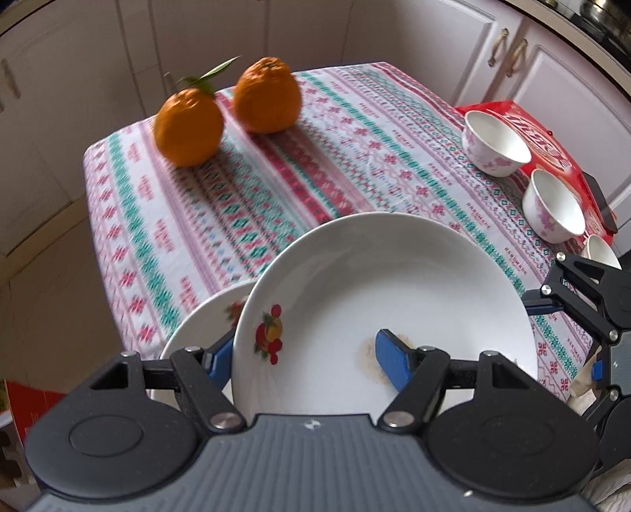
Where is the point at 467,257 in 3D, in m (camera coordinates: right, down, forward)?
(0.096, -0.004, 0.165)

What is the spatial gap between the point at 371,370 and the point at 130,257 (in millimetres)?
225

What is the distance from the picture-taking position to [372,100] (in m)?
0.395

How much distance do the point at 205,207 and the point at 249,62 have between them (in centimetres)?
87.9

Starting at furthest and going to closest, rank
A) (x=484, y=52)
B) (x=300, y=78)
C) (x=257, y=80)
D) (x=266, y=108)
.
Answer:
1. (x=484, y=52)
2. (x=300, y=78)
3. (x=266, y=108)
4. (x=257, y=80)

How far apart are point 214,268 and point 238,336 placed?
130mm

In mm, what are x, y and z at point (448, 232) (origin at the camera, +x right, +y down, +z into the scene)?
(82, -19, 163)

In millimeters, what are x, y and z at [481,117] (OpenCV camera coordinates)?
(250, -218, 345)

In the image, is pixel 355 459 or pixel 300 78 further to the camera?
pixel 300 78

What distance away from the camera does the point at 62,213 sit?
762 mm

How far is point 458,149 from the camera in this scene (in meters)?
0.370

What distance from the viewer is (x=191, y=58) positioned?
0.695 m

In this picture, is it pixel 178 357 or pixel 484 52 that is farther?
pixel 484 52

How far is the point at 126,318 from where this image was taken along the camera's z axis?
20.9cm

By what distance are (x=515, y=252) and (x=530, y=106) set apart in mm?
658

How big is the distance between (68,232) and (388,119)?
114.8 centimetres

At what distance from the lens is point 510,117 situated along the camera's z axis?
487 millimetres

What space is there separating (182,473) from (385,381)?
0.127 metres

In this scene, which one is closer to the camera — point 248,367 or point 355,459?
point 355,459

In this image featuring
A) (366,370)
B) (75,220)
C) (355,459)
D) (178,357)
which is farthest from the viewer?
(75,220)

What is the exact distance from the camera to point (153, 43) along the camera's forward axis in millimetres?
567

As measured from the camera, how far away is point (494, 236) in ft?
0.983

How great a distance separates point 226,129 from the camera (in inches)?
12.77
